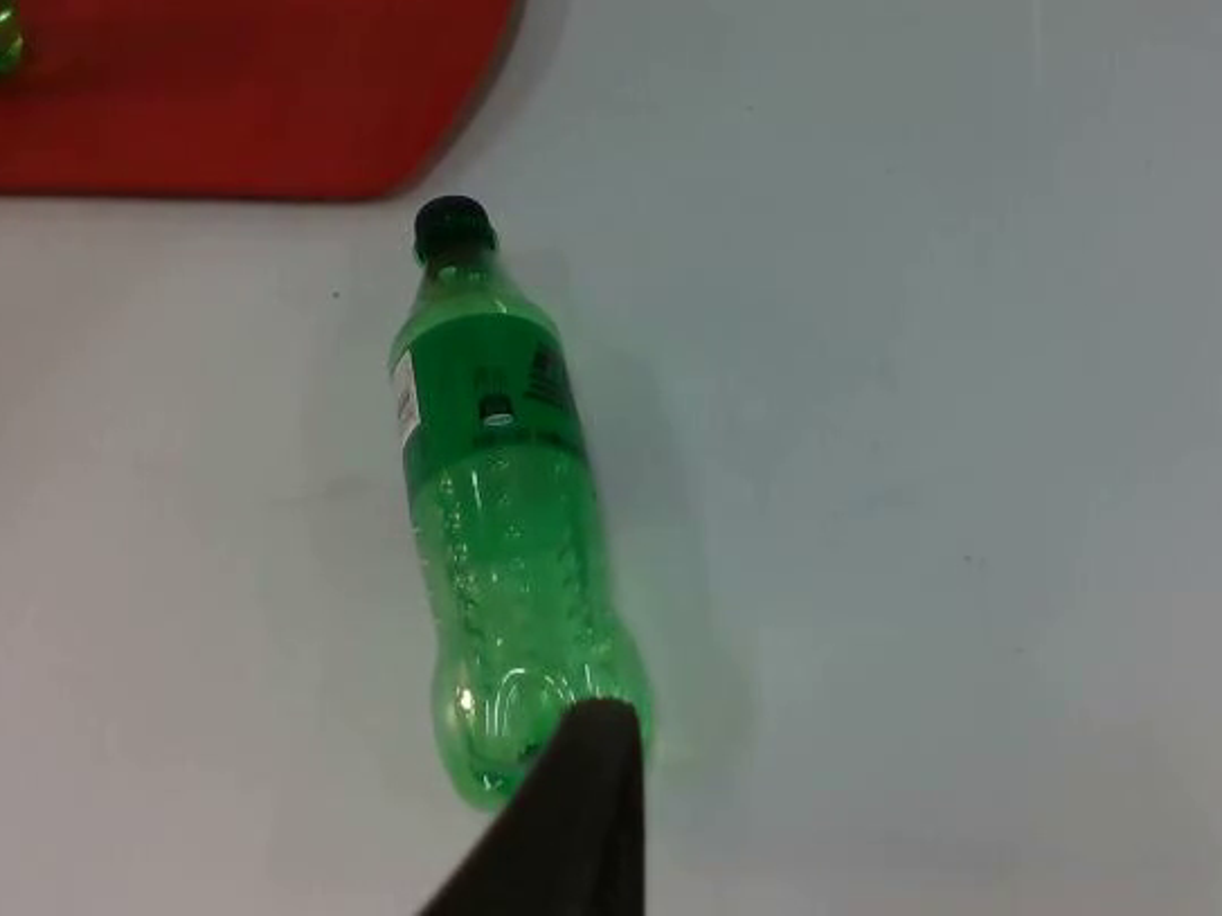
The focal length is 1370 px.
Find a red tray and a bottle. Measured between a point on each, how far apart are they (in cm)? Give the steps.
Red tray: pixel (246, 32), depth ≈ 67.5 cm
Bottle: pixel (532, 635), depth ≈ 37.1 cm
Difference across the image ≈ 30.3 cm
Depth difference = 67.5 - 37.1 = 30.4 cm
Total distance = √(difference across the image² + depth difference²) = √(30.3² + 30.4²) = 42.9 cm
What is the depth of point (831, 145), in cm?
60.3
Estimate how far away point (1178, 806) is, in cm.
40.3
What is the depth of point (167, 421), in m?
0.521
